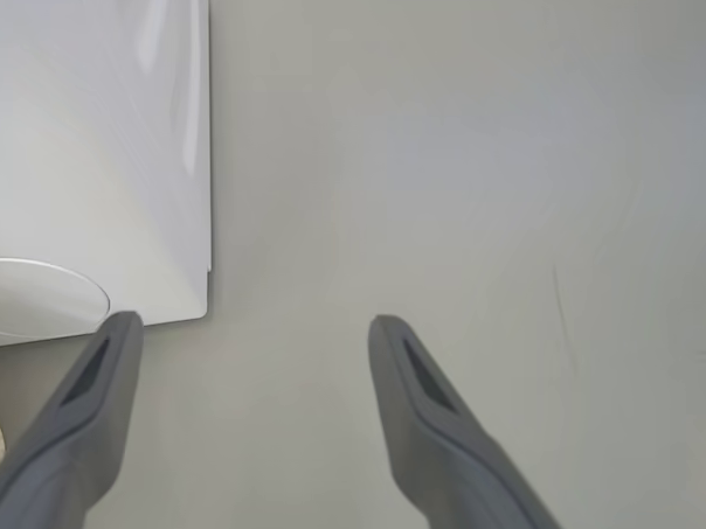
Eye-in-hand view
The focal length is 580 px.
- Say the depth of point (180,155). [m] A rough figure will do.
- 0.35 m from the camera.
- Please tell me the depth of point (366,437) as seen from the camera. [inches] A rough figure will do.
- 14 in, roughly.
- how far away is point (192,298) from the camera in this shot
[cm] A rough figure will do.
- It's 36 cm away.
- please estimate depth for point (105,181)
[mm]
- It's 250 mm away.
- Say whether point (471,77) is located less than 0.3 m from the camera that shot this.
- nope
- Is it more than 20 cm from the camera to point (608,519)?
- yep
